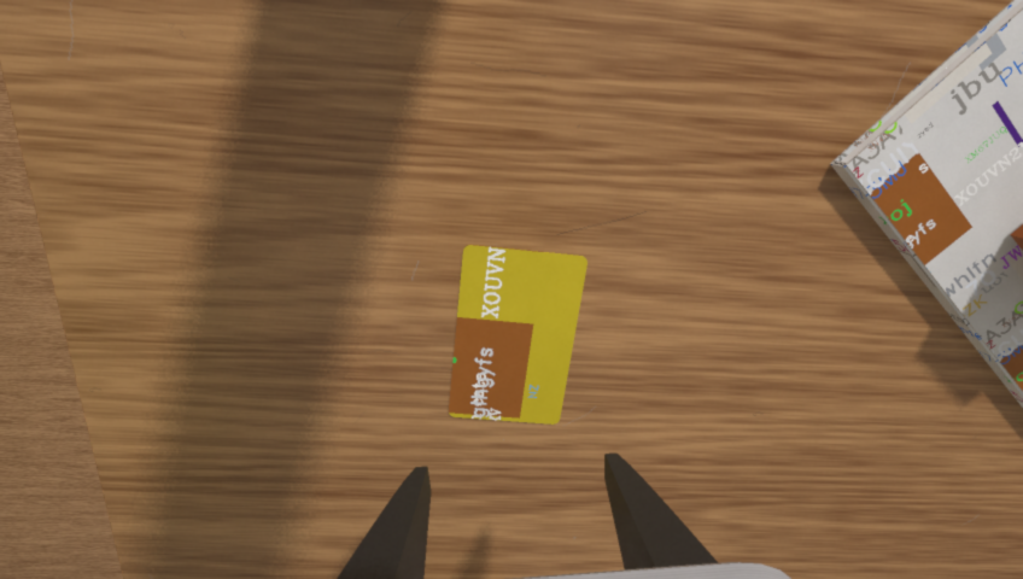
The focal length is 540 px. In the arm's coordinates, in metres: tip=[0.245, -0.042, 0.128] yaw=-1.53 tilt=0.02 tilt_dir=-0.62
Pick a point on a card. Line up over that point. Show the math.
Card: at (514, 333)
Spot straight below the gripper: (506, 346)
Gap right in the picture ≈ 0.003 m
Gap up in the picture ≈ 0.007 m
Picture right, in the arm's axes = (cos(yaw), sin(yaw)) = (cos(-1.53), sin(-1.53)) = (0.041, -0.999)
Picture up, in the arm's axes = (-sin(yaw), cos(yaw)) = (0.999, 0.041)
Move = gap right × picture right + gap up × picture up = 0.003 × (0.041, -0.999) + 0.007 × (0.999, 0.041) = (0.007, -0.003) m
New position = tip + move = (0.245, -0.042) + (0.007, -0.003) = (0.252, -0.045) m
Distance to move = √(0.007² + (-0.003)²) = 0.008 m
Lined up before the move (within 0.02 m)? 0.008 < 0.02, so yes
